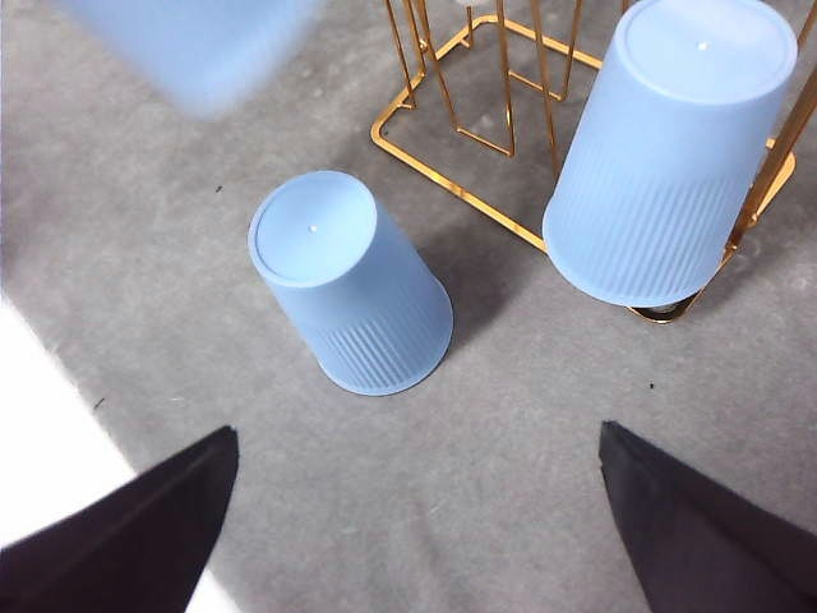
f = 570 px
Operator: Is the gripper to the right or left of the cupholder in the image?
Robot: left
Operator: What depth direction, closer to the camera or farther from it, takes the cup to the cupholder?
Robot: farther
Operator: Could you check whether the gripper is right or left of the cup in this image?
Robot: right
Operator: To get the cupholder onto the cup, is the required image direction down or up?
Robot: down
